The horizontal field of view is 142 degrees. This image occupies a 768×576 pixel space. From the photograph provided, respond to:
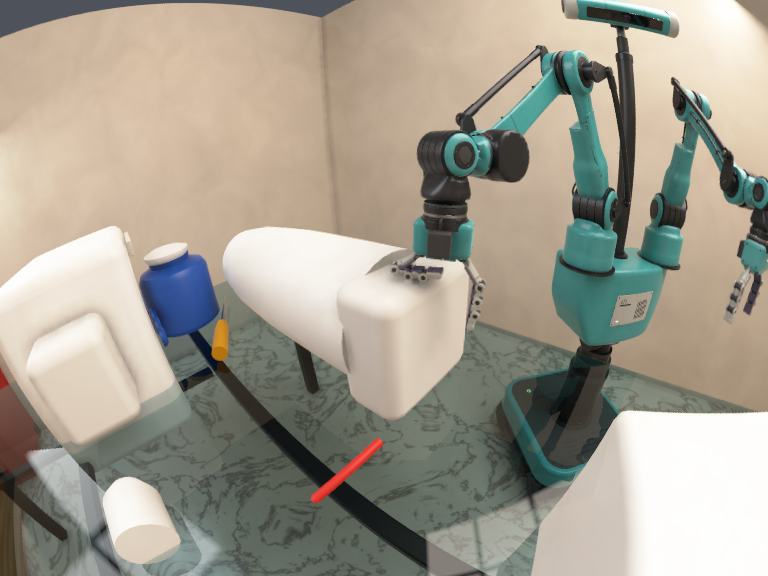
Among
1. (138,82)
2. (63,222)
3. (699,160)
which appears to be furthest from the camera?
(138,82)

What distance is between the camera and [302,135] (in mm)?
2254

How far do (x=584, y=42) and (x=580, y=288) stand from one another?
136.6cm

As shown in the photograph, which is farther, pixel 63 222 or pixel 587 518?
pixel 63 222

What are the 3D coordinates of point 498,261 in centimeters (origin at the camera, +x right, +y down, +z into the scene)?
(72.6, -16.8, 186.2)

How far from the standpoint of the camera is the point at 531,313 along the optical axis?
5.976ft

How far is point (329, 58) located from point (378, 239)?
1.66 metres

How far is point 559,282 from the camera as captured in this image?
849 mm

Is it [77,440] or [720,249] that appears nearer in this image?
[77,440]

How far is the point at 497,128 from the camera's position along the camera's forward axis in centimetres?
43.1

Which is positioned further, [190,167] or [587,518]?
[190,167]

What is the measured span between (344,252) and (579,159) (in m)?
0.57

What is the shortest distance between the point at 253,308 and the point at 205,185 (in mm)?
1543

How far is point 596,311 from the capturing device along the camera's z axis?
0.73 meters

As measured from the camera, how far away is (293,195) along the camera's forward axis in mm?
2363

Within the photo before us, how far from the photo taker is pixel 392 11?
5.144 feet

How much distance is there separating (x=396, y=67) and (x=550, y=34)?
107.2 cm

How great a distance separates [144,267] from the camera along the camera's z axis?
1.59m

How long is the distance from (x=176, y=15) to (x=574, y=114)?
2554mm

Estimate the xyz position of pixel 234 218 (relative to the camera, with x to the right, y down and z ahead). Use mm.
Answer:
(-1088, -506, 2031)

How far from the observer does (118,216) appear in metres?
1.38

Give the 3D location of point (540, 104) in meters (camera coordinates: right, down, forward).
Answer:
(0.296, -0.347, 0.460)

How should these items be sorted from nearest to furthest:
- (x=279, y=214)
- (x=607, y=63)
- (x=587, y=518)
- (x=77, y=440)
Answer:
(x=587, y=518), (x=77, y=440), (x=607, y=63), (x=279, y=214)
